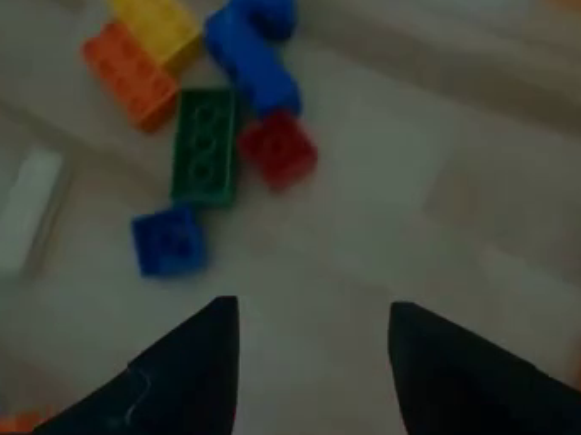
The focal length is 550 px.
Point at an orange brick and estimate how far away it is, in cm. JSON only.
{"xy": [140, 84], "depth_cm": 31.1}
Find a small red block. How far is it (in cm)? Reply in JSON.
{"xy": [276, 146], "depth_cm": 29.0}
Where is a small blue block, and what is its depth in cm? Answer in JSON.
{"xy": [170, 247], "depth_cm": 28.5}
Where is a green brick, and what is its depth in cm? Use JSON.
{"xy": [208, 118], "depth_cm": 30.5}
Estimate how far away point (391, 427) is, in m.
0.272
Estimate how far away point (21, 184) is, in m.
0.314
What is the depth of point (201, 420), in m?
0.071
